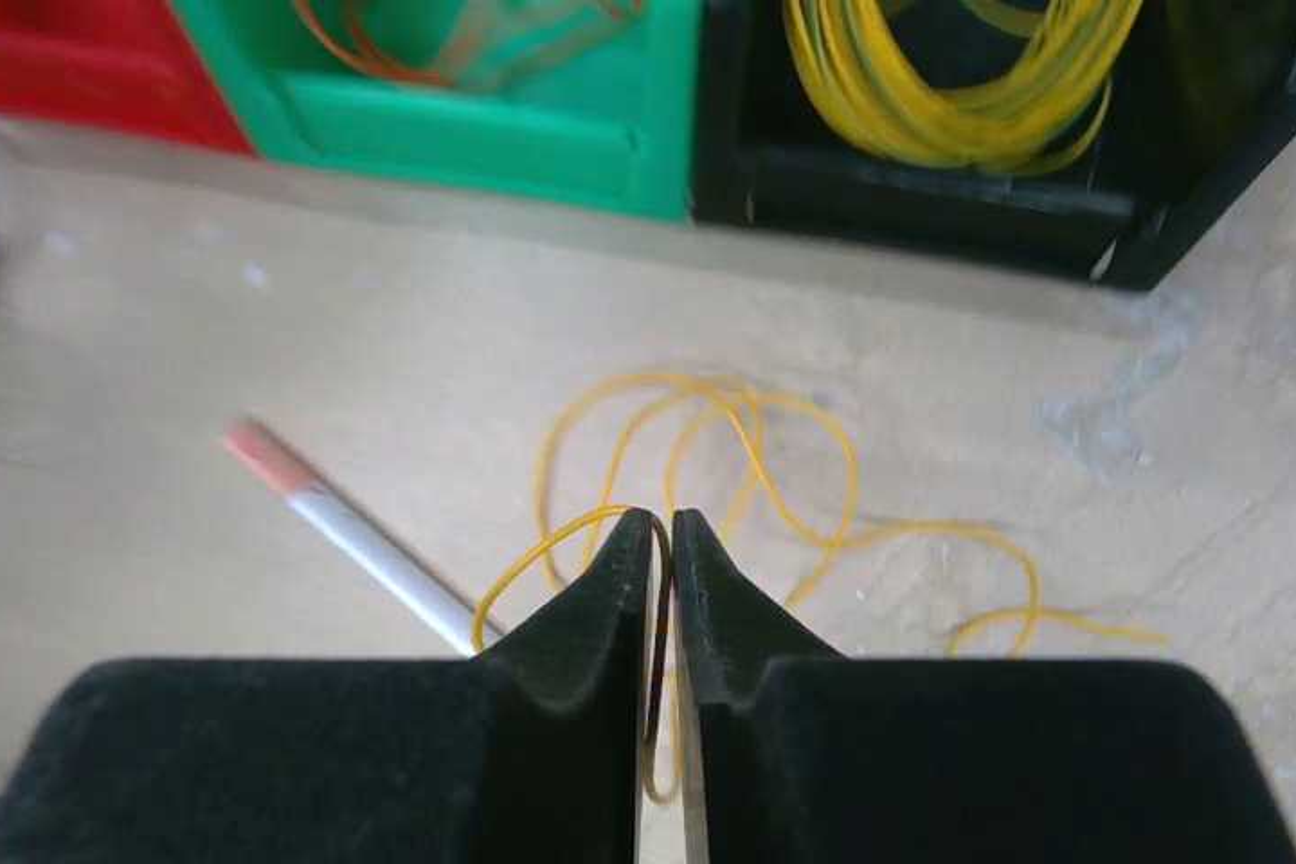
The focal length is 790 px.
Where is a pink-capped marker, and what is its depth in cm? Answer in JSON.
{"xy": [265, 454], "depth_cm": 26.1}
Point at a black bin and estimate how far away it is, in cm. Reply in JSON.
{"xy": [1230, 67], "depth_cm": 16.4}
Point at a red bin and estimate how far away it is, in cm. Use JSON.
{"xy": [69, 62], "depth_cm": 20.5}
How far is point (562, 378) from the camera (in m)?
0.25
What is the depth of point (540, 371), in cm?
25.2
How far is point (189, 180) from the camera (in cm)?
25.3
